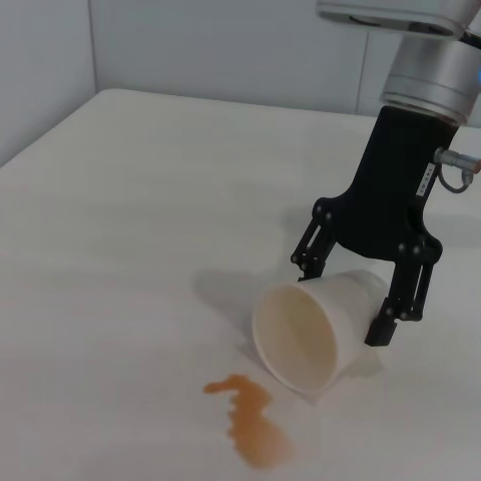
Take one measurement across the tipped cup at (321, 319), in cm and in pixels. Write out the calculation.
Real span ≈ 6.6 cm
Edges: (286, 282), (358, 358)
Apparent span = √((358 − 286)² + (358 − 282)²) = 105 px
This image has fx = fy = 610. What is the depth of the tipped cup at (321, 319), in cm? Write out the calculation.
Distance from the camera = focal length × real span / apparent span = 610 × 6.6 / 105 = 38.3 cm
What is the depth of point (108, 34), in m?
0.891
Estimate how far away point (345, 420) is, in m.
0.385
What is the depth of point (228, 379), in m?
0.410
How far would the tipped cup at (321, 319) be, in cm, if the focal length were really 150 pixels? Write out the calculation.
Distance from the camera = focal length × real span / apparent span = 150 × 6.6 / 105 = 9.4 cm
